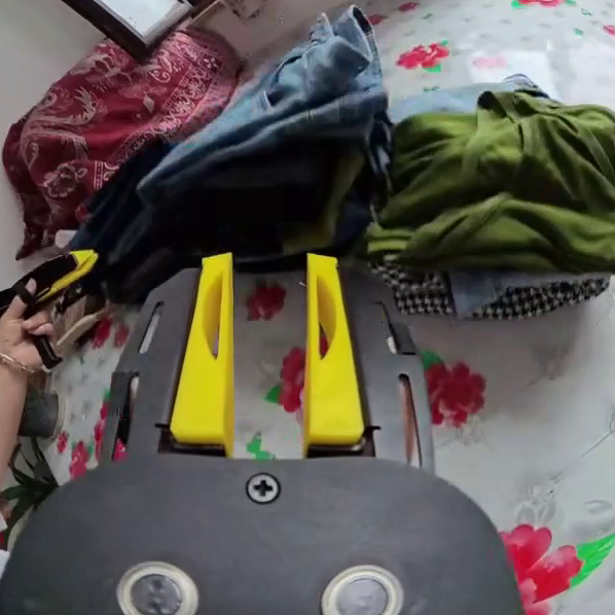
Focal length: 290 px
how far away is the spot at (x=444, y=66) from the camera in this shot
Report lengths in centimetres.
The spot at (x=444, y=66) sits about 47.0 cm away.
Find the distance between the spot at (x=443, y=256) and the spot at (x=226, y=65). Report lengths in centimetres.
Just about 137.2 cm.
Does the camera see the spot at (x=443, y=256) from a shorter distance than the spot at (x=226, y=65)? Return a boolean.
true
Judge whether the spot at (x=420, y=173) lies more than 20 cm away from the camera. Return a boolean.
true
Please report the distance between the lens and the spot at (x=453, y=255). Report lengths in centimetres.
Roughly 22.6 cm from the viewpoint.
